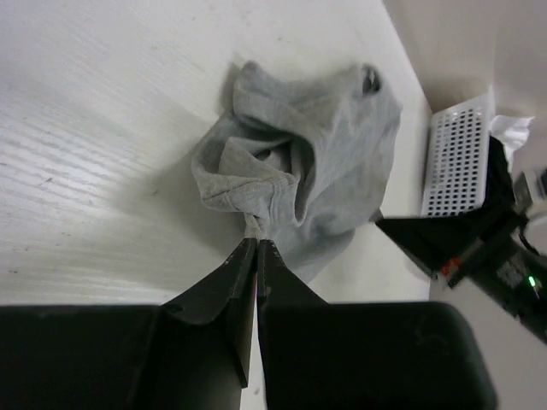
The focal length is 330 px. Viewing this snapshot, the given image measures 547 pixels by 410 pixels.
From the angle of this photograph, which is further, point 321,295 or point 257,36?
point 321,295

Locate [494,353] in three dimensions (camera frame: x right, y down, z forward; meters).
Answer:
(0.466, 0.294, 0.675)

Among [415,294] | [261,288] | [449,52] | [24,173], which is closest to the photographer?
[261,288]

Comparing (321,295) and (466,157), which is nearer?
(321,295)

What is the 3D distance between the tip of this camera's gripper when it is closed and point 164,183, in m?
0.081

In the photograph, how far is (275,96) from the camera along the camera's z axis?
246 millimetres

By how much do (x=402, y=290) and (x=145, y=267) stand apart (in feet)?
1.642

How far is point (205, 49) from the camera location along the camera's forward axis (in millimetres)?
218

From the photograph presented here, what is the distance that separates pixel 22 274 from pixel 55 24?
0.114 metres

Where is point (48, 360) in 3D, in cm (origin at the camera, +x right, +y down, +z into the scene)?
(-2.0, 1.4, 3.1)

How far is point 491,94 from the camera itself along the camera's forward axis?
0.617 meters

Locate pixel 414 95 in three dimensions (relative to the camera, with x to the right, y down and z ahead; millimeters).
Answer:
(261, -202, 584)

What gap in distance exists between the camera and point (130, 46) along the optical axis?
17.8 cm

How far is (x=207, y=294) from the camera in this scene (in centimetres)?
8.5

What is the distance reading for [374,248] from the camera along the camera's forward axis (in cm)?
46.1

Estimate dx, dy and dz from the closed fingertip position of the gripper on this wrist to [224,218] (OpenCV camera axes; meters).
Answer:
(-0.026, -0.011, 0.087)

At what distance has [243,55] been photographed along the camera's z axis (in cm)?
24.6

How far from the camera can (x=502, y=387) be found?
655 mm

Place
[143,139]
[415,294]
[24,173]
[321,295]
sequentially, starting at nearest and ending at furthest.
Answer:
[24,173] → [143,139] → [321,295] → [415,294]

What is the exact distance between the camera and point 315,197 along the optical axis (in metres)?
0.286

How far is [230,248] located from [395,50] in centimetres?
43.2

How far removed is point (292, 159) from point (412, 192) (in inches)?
16.53

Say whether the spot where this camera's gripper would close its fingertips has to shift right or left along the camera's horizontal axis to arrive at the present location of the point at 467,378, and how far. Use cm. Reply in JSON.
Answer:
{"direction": "right", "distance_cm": 2.3}

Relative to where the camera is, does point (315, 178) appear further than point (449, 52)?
No

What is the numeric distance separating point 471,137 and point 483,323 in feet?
1.301

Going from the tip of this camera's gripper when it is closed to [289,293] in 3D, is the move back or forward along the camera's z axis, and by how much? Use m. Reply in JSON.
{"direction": "back", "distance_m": 0.065}

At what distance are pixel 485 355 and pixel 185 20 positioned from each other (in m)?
0.810
